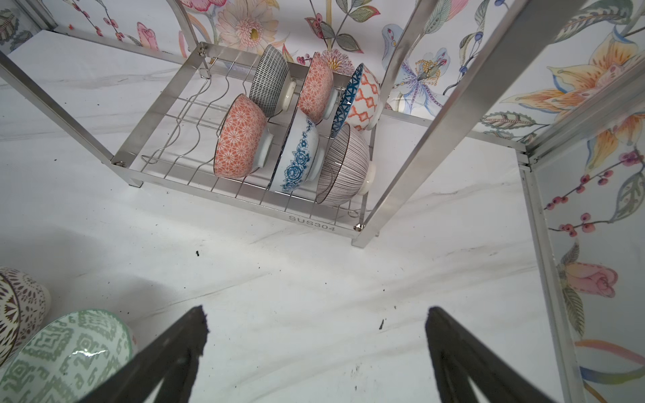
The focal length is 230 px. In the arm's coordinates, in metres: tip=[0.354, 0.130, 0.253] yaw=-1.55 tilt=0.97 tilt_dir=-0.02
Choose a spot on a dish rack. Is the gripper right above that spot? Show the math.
Dish rack: at (311, 223)
Where the gripper would land: (301, 322)
Error right in the picture ≈ 0.010 m
Error up in the picture ≈ 0.112 m
Picture right, in the arm's axes = (cos(yaw), sin(yaw)) = (cos(-1.55), sin(-1.55)) = (0.021, -1.000)
Picture up, in the arm's axes = (-sin(yaw), cos(yaw)) = (1.000, 0.021)
Move = error right · picture right + error up · picture up = 0.010 · (0.021, -1.000) + 0.112 · (1.000, 0.021) = (0.112, -0.008) m
New position = tip + move = (0.354, 0.130) + (0.112, -0.008) = (0.466, 0.122) m
Length of the move = √(0.112² + (-0.008)²) = 0.112 m
Lined up (within 0.02 m)? 0.112 ≥ 0.02, so no
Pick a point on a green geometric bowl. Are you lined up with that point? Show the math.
Green geometric bowl: at (66, 352)
Where the gripper would land: (301, 322)
Error right in the picture ≈ -0.267 m
Error up in the picture ≈ -0.026 m
Picture right, in the arm's axes = (cos(yaw), sin(yaw)) = (cos(-1.55), sin(-1.55)) = (0.021, -1.000)
Picture up, in the arm's axes = (-sin(yaw), cos(yaw)) = (1.000, 0.021)
Move = error right · picture right + error up · picture up = -0.267 · (0.021, -1.000) + (-0.026) · (1.000, 0.021) = (-0.032, 0.266) m
New position = tip + move = (0.354, 0.130) + (-0.032, 0.266) = (0.322, 0.396) m
Length of the move = √((-0.032)² + 0.266²) = 0.268 m
Lined up (within 0.02 m)? 0.268 ≥ 0.02, so no
